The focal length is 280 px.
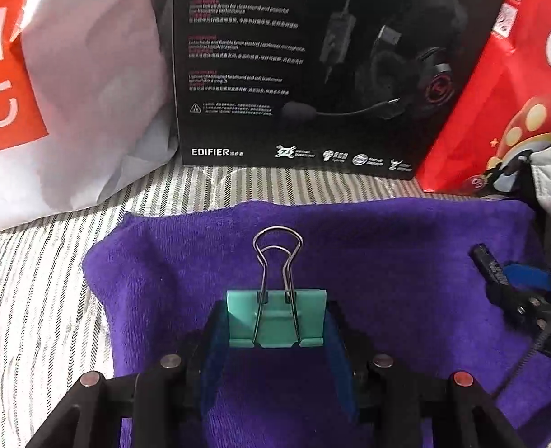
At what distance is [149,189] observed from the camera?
196mm

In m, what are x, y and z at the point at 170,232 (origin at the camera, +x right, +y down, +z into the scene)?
(-0.054, 0.004, 0.136)

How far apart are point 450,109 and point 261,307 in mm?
204

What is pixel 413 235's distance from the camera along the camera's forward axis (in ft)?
0.592

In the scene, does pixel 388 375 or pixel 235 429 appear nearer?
pixel 388 375

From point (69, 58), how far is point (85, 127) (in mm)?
45

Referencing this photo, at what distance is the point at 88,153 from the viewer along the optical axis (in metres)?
0.135

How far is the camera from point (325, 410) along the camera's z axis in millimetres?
119

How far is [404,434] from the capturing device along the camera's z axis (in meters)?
0.043

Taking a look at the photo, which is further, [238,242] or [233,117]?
[233,117]

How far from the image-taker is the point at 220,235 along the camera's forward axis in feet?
0.472

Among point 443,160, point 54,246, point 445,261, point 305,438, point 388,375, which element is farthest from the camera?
point 443,160

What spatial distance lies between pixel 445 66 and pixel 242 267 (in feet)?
0.638

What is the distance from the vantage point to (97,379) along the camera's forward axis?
0.190 ft

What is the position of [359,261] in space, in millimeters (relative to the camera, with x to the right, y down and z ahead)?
(54, 23, 171)

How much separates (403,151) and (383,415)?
212mm

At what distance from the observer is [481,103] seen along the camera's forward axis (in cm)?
15.9

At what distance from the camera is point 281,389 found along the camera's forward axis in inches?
4.87

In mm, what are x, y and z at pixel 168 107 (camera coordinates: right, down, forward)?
(-75, -83, 173)

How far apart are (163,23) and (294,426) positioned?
0.754 ft

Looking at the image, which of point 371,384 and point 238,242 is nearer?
point 371,384

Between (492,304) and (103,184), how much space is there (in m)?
0.306

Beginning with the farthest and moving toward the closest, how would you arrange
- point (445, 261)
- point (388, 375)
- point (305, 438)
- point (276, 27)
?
point (445, 261), point (276, 27), point (305, 438), point (388, 375)
